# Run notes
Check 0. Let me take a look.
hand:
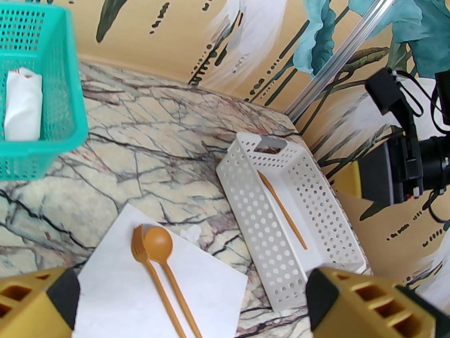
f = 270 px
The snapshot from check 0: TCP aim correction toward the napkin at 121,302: 6.9 cm left / 16.9 cm down
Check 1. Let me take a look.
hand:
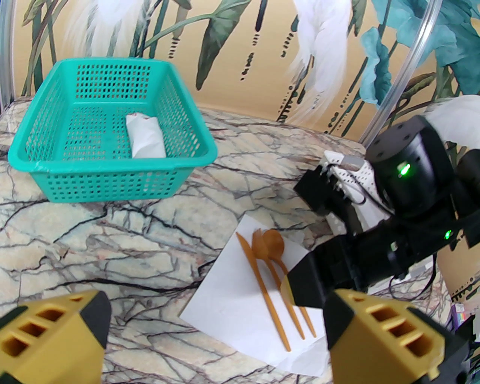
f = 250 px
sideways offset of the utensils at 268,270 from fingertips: 8.3 cm right
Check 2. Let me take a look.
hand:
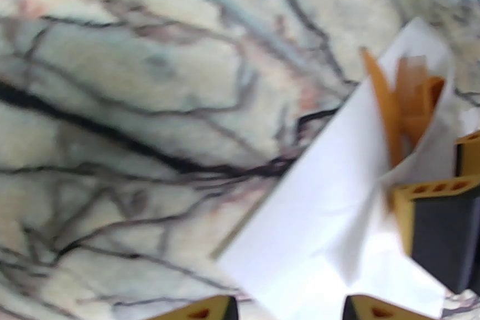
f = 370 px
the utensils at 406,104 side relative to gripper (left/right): right
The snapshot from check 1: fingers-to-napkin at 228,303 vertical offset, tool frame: 17.3 cm down
